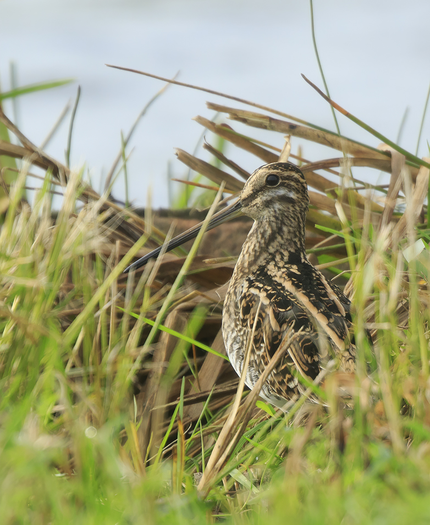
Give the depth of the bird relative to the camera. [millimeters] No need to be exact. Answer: The depth at the bird is 457 millimetres.
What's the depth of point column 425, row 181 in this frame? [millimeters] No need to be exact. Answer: The distance from the camera to point column 425, row 181 comes out to 512 millimetres.
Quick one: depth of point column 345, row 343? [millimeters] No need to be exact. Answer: The distance from the camera to point column 345, row 343 is 421 millimetres.
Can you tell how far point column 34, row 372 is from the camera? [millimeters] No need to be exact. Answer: The depth at point column 34, row 372 is 379 millimetres.
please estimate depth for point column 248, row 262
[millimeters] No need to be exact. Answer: The distance from the camera to point column 248, row 262 comes out to 502 millimetres.
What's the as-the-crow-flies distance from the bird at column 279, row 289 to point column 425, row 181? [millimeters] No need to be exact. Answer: Taking depth into account, the bird at column 279, row 289 and point column 425, row 181 are 117 millimetres apart.
